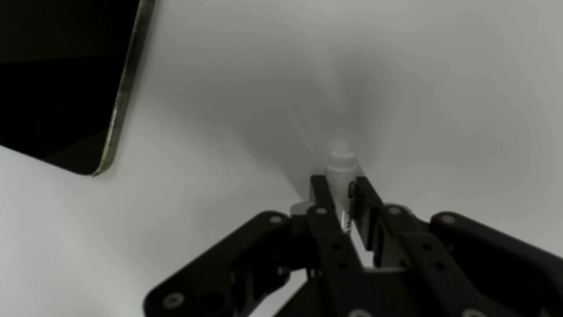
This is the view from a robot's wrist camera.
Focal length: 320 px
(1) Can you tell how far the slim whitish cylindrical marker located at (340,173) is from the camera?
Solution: Its depth is about 16.0 cm.
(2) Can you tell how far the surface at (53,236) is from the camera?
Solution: Its depth is about 18.6 cm.
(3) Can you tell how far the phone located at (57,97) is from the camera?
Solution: Its depth is about 15.3 cm.
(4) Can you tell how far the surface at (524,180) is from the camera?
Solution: Its depth is about 16.8 cm.
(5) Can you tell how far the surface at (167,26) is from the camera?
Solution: Its depth is about 14.7 cm.
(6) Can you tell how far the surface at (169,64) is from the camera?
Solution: Its depth is about 15.3 cm.
